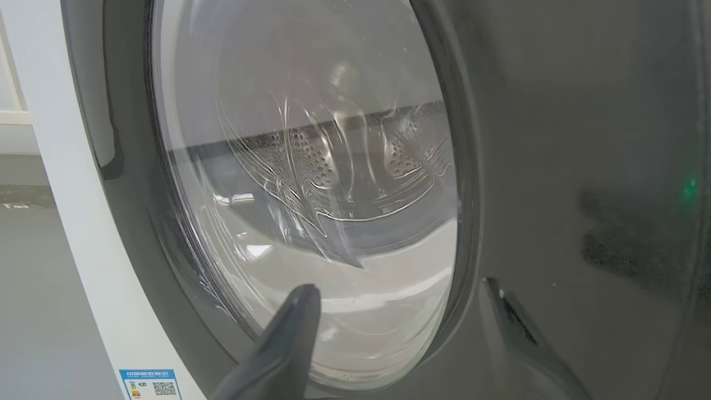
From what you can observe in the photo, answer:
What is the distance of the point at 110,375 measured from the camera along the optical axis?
68.1 centimetres

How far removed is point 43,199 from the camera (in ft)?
4.130

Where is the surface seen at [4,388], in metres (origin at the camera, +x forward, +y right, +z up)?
(0.652, -0.532, -0.287)

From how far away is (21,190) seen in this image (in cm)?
121.7

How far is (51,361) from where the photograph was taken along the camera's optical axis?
707 millimetres

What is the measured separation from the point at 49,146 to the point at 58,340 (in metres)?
0.513

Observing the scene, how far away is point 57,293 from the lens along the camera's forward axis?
2.876 ft

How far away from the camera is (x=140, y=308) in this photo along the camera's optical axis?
48.5 cm

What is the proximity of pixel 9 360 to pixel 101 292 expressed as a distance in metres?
0.401

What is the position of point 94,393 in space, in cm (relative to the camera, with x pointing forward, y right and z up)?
(64.9, -39.7, -29.5)

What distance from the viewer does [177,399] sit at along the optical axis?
55.0 centimetres

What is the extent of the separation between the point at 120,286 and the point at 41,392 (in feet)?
1.121

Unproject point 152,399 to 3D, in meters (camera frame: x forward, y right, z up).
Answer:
(0.549, -0.263, -0.261)

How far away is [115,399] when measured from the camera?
0.638m

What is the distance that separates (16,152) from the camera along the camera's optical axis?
1.371 meters

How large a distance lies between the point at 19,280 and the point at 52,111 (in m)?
0.718
